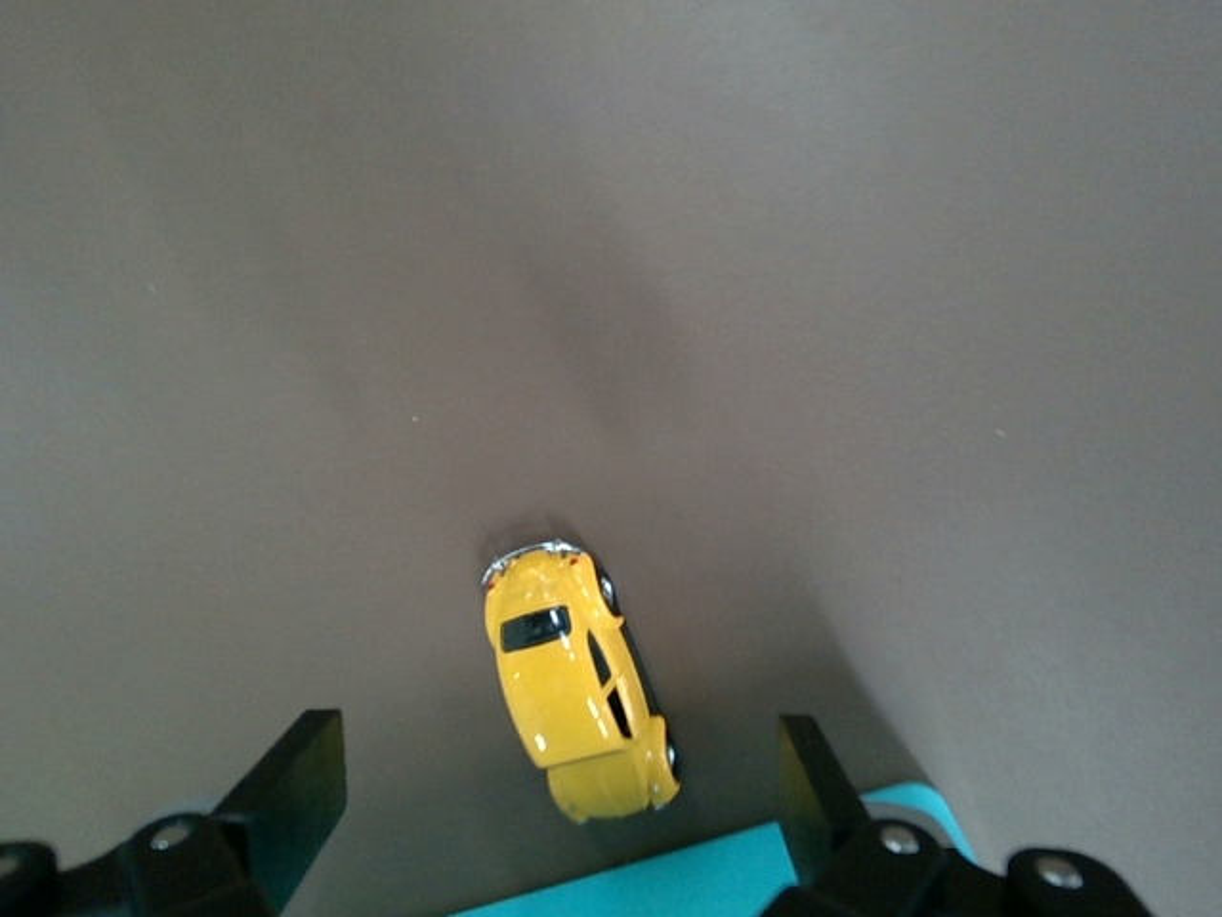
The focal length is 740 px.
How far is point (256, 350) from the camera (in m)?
0.28
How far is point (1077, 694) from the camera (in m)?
0.26
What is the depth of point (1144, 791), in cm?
25.8
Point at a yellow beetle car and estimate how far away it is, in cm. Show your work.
Position in the image: (573, 681)
Edges: (520, 551), (627, 816)
Apparent size = √((627 − 520)² + (816 − 551)²) = 286 px
True size ≈ 10.4 cm
Distance = focal length × true size / apparent size = 740 × 10.4 / 286 = 26.9 cm
